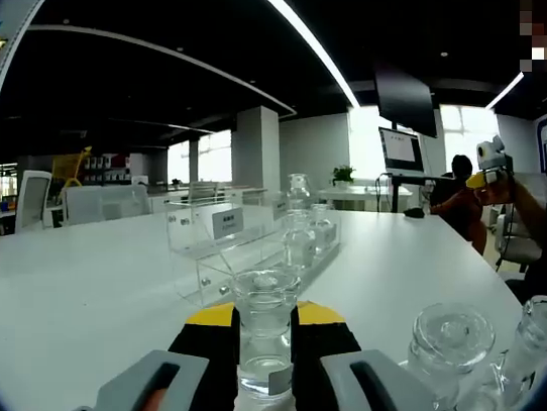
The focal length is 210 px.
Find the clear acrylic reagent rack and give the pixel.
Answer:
(237, 246)

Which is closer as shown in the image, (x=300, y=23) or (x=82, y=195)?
(x=82, y=195)

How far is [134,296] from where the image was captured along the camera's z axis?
22.1 cm

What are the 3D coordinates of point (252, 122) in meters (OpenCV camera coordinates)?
(-0.456, -1.862, 4.544)

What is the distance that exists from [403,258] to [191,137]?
6.581 meters

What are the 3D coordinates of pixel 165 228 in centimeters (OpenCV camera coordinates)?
(-35.8, 7.9, 64.0)

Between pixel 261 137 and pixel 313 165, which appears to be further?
pixel 313 165

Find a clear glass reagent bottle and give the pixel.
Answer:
(264, 332)

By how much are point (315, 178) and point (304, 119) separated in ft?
5.279

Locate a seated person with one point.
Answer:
[454,196]

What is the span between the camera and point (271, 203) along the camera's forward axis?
32.5 cm

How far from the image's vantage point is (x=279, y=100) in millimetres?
4321

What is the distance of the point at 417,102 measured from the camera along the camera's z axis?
0.929 meters

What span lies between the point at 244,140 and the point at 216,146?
1588mm

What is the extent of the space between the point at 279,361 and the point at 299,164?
5.614 m

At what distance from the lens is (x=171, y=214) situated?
0.221 metres

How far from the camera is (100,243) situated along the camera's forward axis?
416mm

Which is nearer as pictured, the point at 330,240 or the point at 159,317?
the point at 159,317

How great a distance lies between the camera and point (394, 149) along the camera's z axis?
0.968 metres

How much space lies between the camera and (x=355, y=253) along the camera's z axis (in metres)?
0.394
